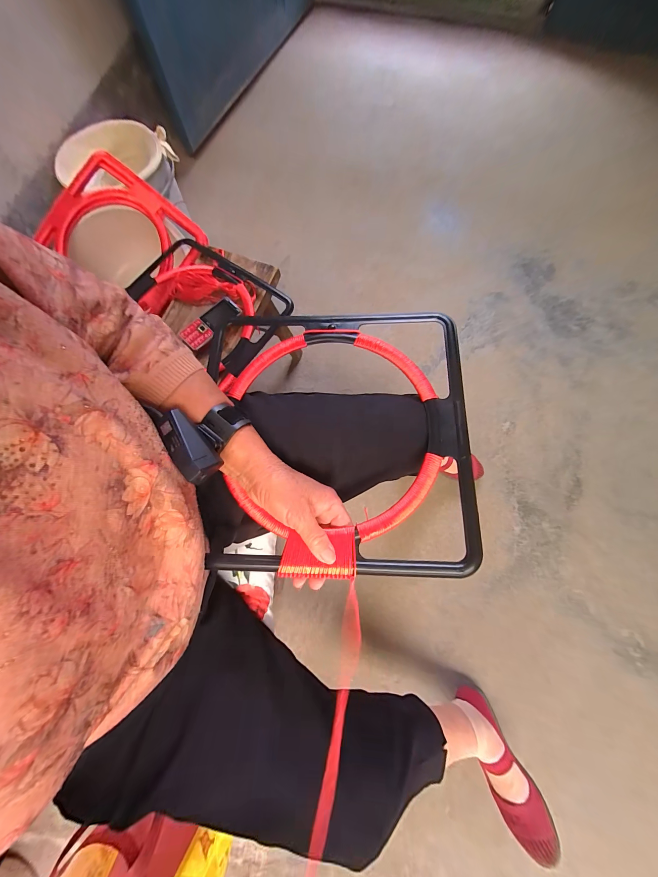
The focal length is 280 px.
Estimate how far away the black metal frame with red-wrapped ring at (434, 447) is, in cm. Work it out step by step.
Edge pixels: (357, 315), (357, 574)
Physical size ≈ 31.7 cm
Size in the image = 574 − 315 = 259 px
Distance = focal length × physical size / size in the image = 280 × 31.7 / 259 = 34.3 cm
